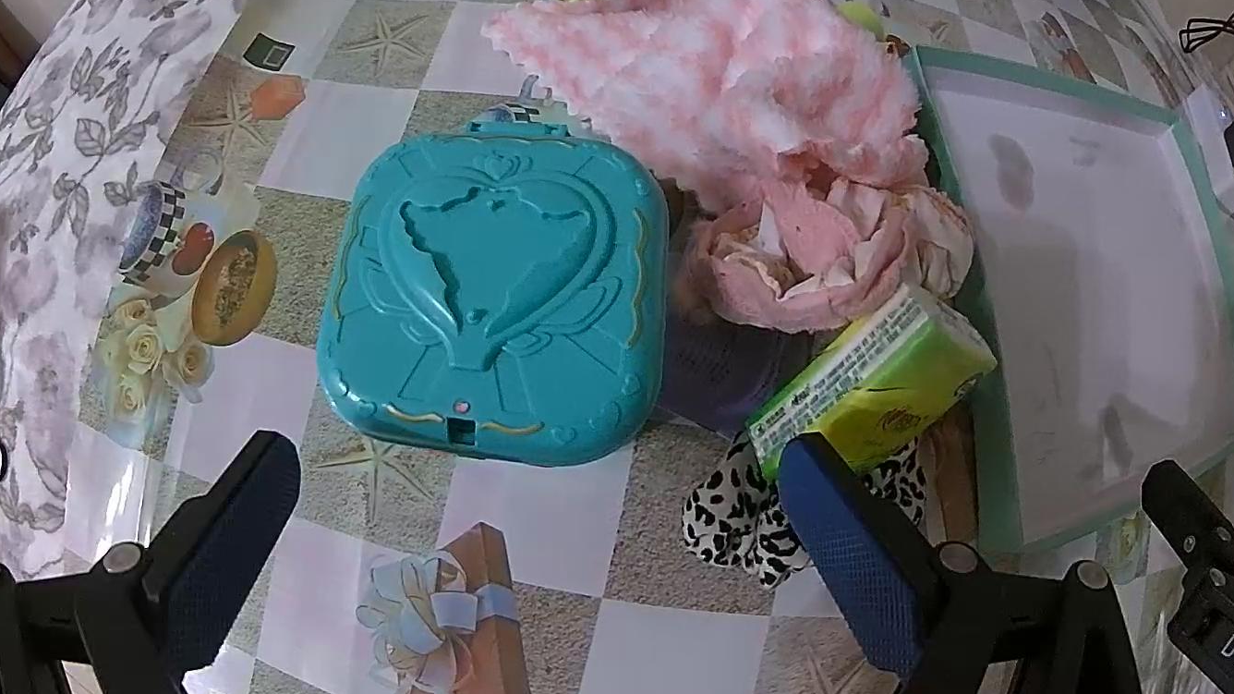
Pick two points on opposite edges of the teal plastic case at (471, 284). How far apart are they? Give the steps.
True size ≈ 8.0 cm
Endpoints: (334, 267), (664, 310)
Apparent size = √((664 - 334)² + (310 - 267)²) = 333 px
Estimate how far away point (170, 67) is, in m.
0.299
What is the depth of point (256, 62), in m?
0.265
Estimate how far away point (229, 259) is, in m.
0.227
